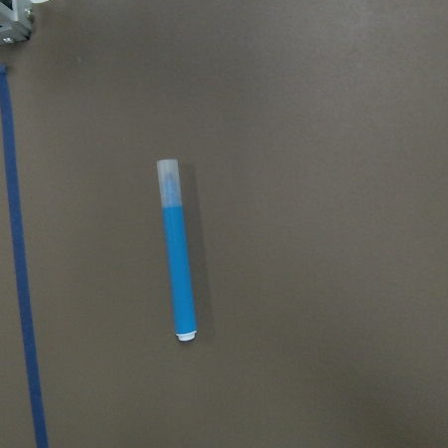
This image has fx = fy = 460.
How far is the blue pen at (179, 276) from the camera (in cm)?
33.4
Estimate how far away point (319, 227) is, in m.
0.329
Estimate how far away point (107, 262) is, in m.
0.351
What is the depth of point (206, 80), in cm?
34.5
